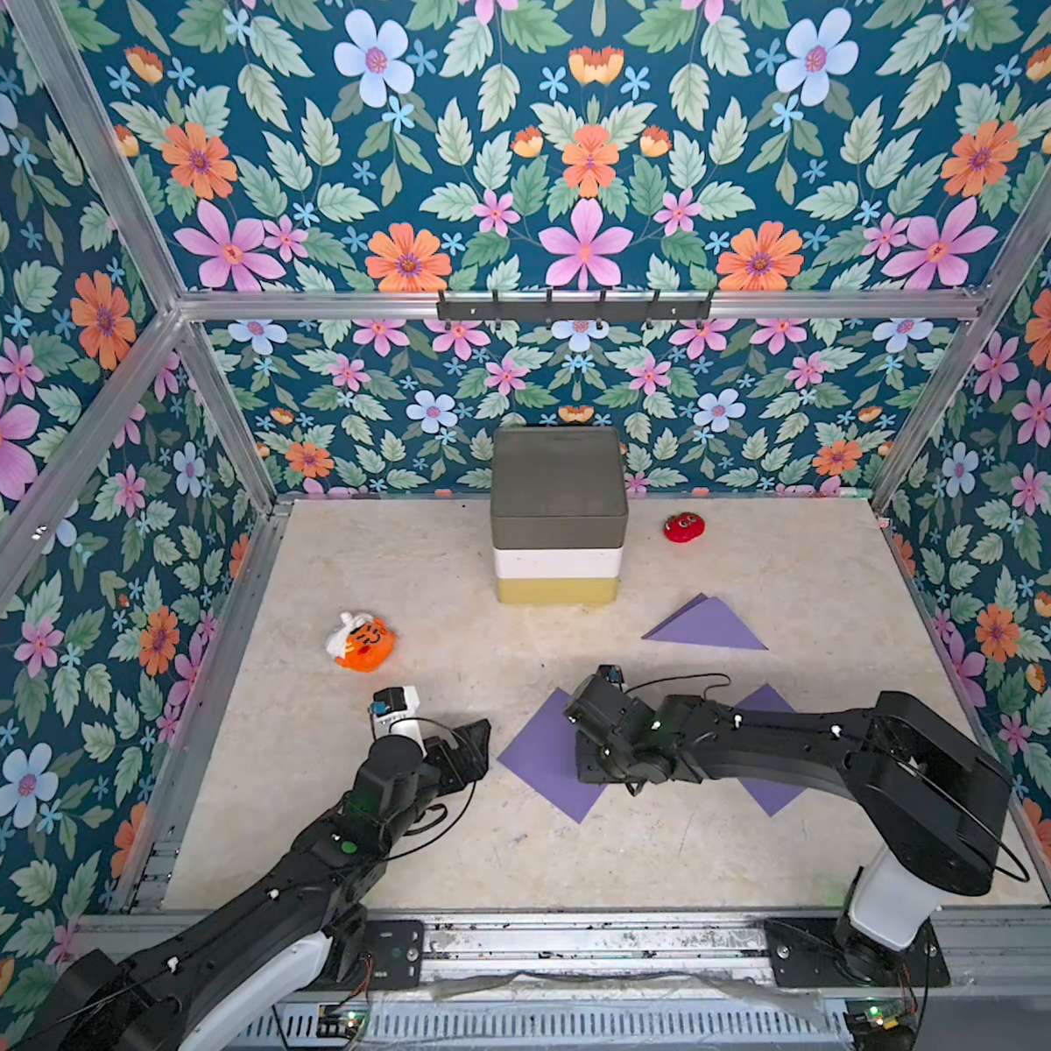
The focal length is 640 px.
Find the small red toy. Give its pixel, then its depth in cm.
(682, 529), 113.9 cm
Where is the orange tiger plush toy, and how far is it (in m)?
(361, 643), 0.964 m
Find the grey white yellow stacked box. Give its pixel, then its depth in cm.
(560, 494), 118.9 cm
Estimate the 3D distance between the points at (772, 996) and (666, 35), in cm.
108.0
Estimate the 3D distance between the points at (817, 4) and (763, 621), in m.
0.79
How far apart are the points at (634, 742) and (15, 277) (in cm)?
83.5
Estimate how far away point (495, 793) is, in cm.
87.8
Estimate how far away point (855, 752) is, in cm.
49.1
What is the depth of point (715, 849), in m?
0.83
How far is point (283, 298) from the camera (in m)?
0.95
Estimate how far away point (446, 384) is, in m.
1.07
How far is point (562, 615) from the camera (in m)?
1.06
